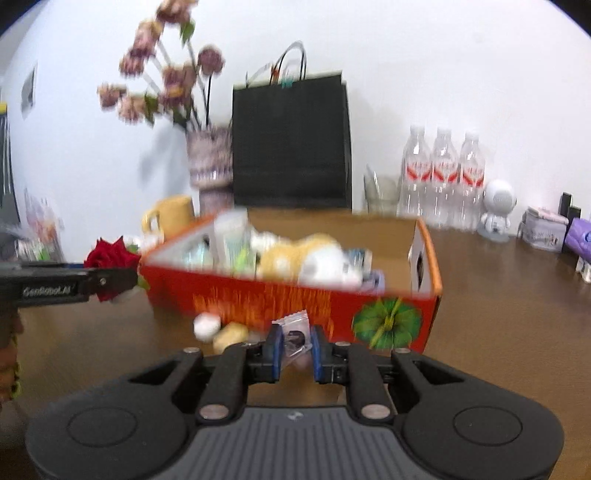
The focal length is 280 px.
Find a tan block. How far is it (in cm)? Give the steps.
Pixel: (231, 334)
Edges: (212, 343), (248, 328)
Apparent span = √((248 − 212)² + (343 − 328)²) = 39 px
Physical span ≈ 3.9 cm
Depth = focal length × physical span / apparent span = 280 × 3.9 / 39 = 28.0 cm
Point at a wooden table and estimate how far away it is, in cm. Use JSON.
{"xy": [499, 314], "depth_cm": 27.0}
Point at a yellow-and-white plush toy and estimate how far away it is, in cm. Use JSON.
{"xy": [310, 260], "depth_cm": 27.4}
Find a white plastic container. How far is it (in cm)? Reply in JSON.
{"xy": [231, 233], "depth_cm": 36.3}
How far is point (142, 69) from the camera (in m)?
0.47
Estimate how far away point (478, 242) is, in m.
0.49
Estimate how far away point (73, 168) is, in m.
0.94
